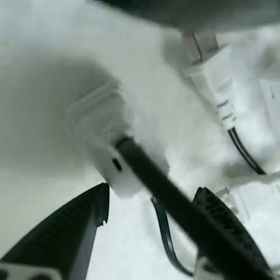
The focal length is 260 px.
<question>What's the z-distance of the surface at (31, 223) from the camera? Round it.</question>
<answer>14 cm</answer>
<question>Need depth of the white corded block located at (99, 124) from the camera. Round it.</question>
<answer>11 cm</answer>
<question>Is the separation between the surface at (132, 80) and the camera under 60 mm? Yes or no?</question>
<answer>no</answer>
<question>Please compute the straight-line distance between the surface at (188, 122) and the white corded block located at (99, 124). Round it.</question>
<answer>5 cm</answer>
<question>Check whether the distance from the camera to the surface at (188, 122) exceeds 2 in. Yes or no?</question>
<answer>yes</answer>
